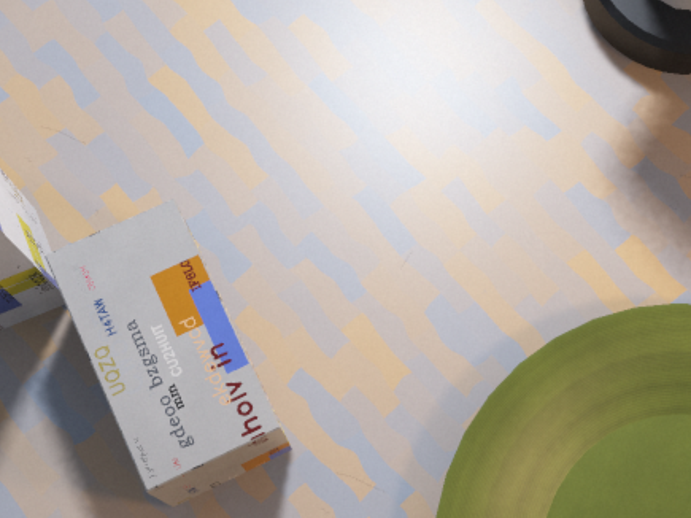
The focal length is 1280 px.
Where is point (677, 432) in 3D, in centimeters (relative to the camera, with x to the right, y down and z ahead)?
(17.7, 9.3, 67.1)

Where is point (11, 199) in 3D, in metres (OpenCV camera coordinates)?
(-0.164, -0.029, 0.648)

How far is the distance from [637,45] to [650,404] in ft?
0.665

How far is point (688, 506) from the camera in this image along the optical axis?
25.99 inches

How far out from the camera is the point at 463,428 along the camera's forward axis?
0.679 metres

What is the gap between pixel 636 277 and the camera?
699mm

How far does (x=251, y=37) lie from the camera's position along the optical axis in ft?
2.444

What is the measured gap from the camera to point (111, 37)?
74.7cm

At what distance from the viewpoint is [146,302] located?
2.040ft

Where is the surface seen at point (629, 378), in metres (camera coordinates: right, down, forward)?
(0.152, 0.064, 0.673)

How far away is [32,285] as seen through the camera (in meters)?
0.657

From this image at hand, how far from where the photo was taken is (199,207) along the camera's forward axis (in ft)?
2.354

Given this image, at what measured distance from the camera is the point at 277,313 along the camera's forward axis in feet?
2.295
